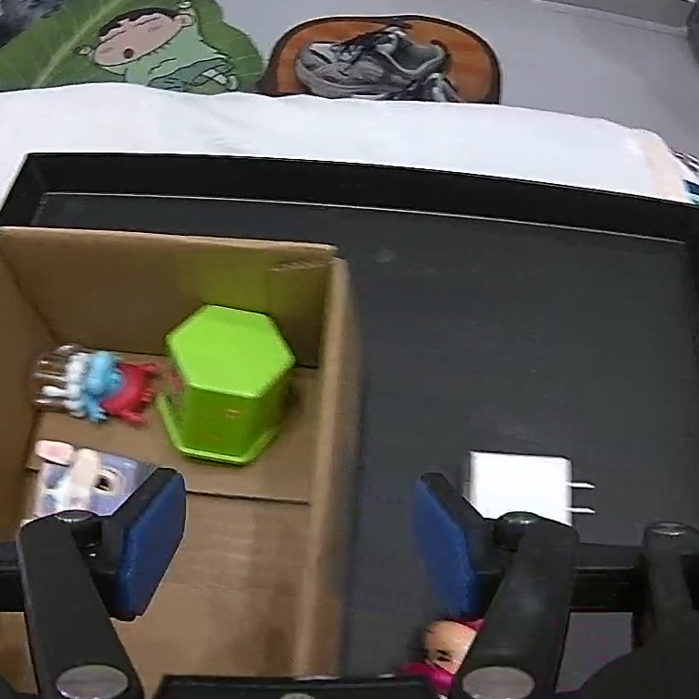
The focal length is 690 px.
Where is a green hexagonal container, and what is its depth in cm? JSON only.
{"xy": [223, 404], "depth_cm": 28.2}
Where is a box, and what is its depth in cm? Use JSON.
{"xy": [249, 596], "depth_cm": 28.4}
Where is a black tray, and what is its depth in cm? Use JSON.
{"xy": [526, 316], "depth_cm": 36.4}
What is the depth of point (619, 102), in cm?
114.8
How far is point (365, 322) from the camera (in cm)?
36.6
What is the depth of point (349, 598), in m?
0.298
